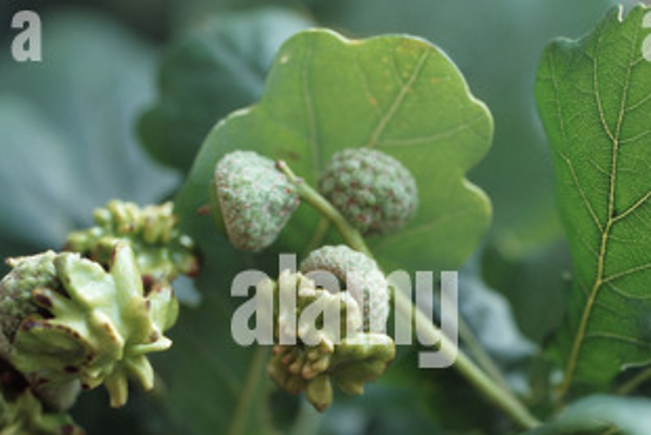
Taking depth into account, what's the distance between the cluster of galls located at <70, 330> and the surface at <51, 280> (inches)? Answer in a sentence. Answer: Going straight from the cluster of galls located at <70, 330> to the surface at <51, 280> covers 0.3 in.
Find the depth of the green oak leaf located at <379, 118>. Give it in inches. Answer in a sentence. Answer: The z-distance from the camera to the green oak leaf located at <379, 118> is 8.7 in.
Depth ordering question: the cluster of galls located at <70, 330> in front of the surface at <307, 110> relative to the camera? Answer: Yes
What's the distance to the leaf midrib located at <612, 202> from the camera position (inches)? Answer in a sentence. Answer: The camera is separated from the leaf midrib located at <612, 202> by 8.3 in.
